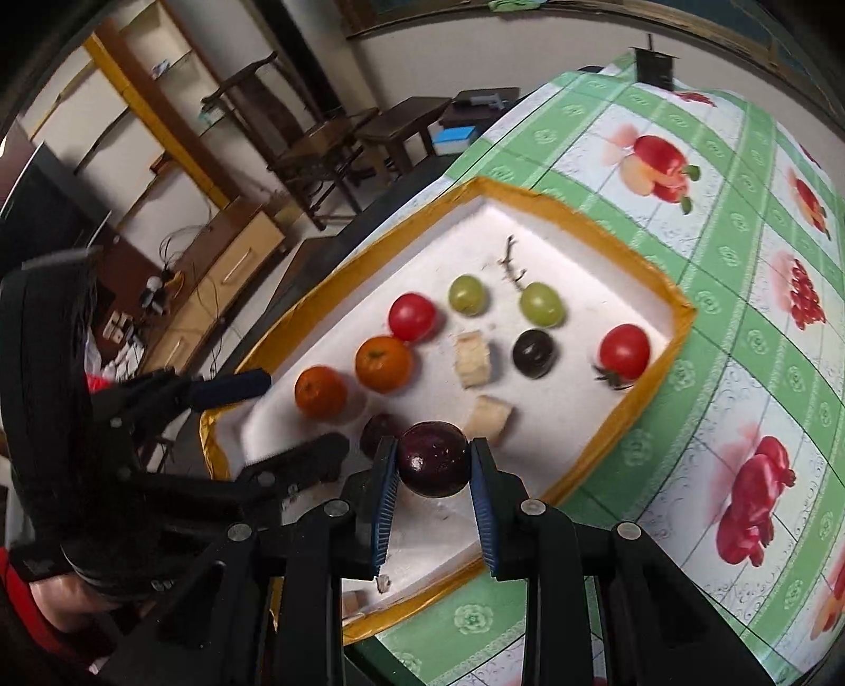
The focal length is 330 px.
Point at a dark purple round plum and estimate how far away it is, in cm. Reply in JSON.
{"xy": [432, 460], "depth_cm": 10.9}
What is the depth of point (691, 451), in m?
0.14
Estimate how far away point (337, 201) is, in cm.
162.7
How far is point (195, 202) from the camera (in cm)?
130.0
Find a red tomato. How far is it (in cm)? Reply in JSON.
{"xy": [412, 317], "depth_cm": 19.7}
